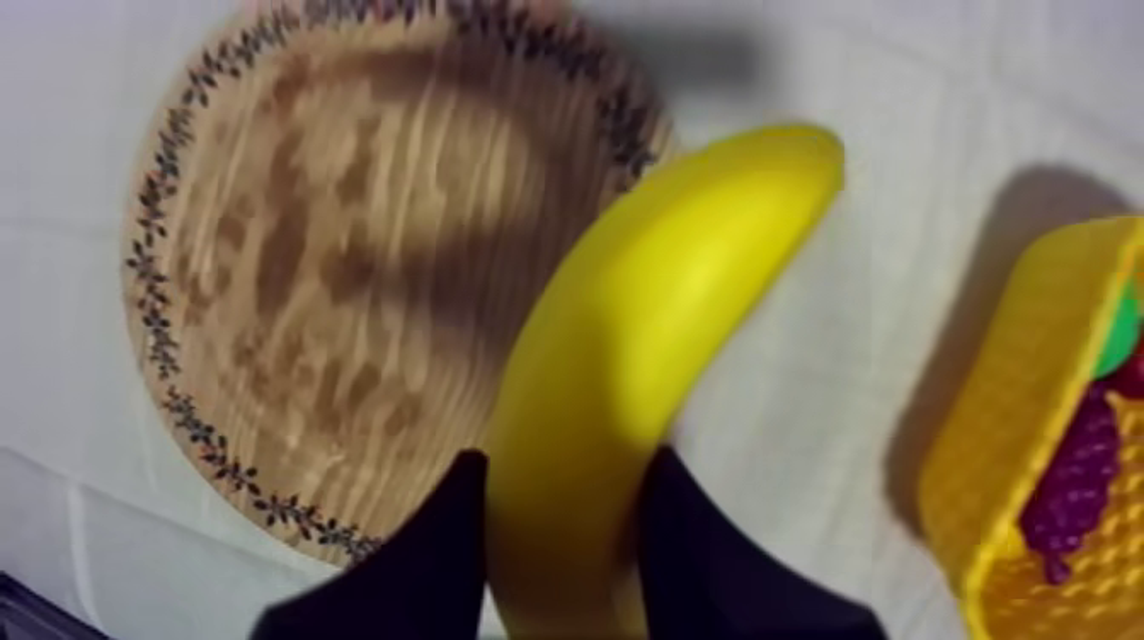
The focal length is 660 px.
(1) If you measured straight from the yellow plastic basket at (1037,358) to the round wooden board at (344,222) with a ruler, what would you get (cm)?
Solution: 31.6 cm
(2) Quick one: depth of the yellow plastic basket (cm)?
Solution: 22.9 cm
